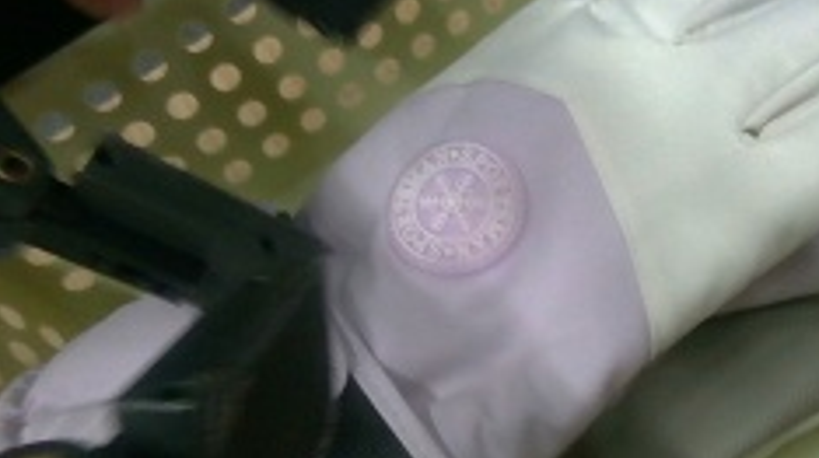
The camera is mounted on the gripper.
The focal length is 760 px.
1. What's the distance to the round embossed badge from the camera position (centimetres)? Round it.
16
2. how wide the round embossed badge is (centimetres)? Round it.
3
